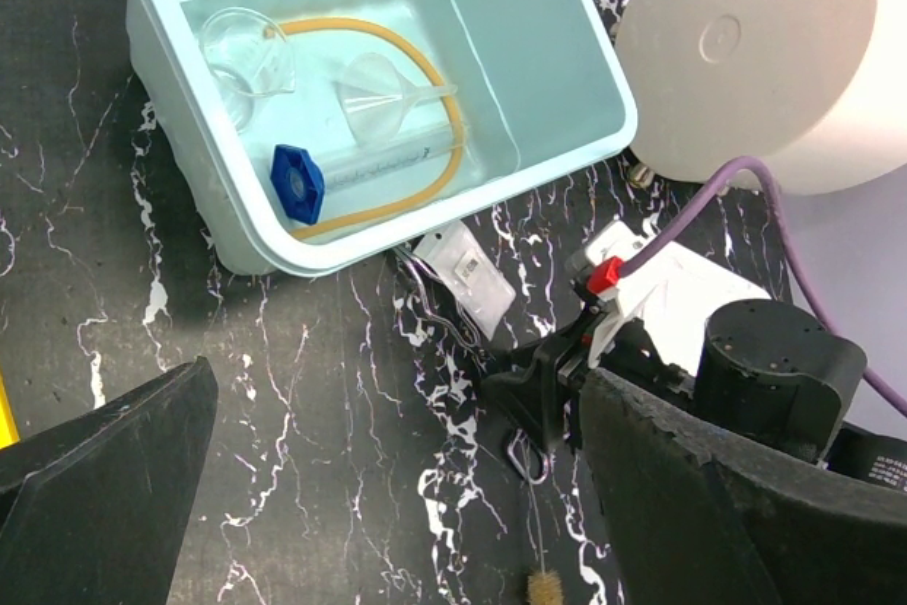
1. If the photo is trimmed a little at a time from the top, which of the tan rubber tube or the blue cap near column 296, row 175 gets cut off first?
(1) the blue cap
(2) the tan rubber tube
(2)
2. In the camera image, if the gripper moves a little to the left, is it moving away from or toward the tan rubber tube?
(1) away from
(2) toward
(2)
